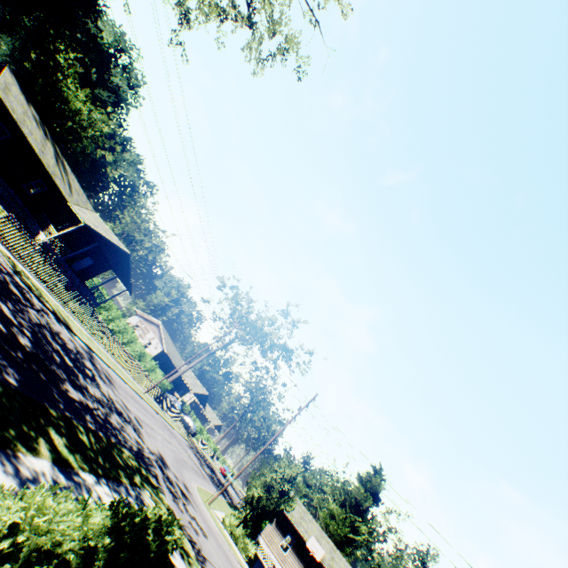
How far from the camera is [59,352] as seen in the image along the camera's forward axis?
12133 mm

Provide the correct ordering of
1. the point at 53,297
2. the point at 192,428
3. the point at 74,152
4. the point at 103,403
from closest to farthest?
the point at 103,403
the point at 53,297
the point at 192,428
the point at 74,152

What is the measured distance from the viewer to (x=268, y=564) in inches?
1282

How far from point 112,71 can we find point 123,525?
94091mm

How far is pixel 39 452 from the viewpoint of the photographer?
20.0 ft

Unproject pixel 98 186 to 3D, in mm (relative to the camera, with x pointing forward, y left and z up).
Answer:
(70562, 45976, 24146)

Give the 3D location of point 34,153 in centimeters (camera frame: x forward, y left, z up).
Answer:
(2595, 2283, 1188)

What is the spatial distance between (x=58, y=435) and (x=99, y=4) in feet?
192

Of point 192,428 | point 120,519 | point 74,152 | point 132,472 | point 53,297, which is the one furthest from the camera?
point 74,152

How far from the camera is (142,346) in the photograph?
37.4 m

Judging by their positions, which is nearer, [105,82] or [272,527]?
[272,527]

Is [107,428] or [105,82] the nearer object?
[107,428]

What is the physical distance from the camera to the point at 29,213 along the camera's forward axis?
28.1m

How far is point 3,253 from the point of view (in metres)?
13.8

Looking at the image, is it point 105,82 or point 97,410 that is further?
point 105,82

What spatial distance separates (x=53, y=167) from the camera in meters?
27.8

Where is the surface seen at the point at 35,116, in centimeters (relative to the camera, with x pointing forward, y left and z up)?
(2723, 2387, 1604)

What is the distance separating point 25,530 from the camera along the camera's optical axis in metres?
3.58

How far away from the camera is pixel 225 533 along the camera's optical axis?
64.9 ft

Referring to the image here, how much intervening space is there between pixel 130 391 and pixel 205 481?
14.0 metres

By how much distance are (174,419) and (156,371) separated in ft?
30.8

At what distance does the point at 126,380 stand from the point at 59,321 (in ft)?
30.8

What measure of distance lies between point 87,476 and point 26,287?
11.1m
